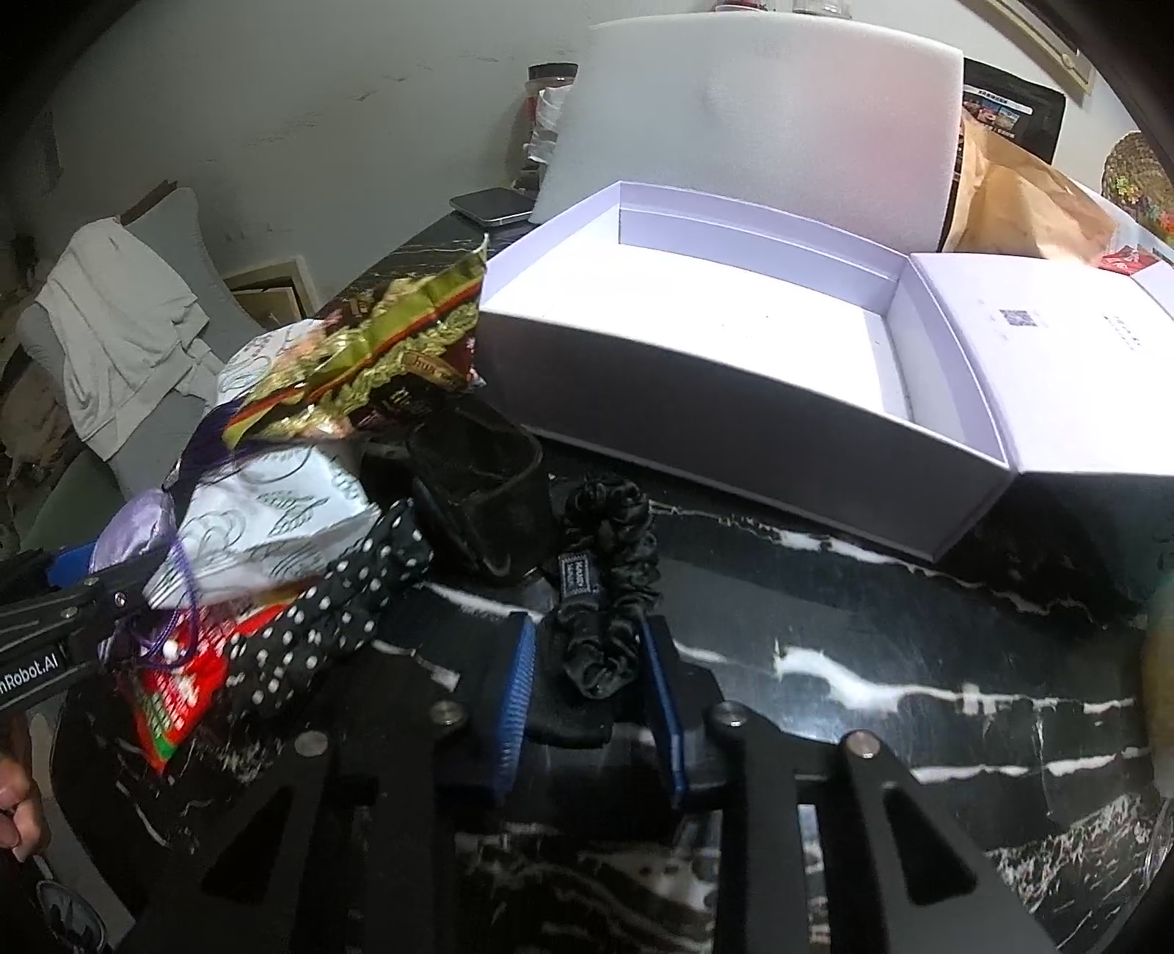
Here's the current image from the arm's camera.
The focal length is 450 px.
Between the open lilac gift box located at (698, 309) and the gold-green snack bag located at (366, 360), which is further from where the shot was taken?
The open lilac gift box.
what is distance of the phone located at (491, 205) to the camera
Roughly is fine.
39 cm.
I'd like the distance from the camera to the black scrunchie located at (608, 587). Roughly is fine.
13 cm.
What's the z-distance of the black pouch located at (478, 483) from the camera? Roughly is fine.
13 cm.
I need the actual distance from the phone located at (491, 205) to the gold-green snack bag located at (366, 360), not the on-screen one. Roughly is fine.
39 cm.
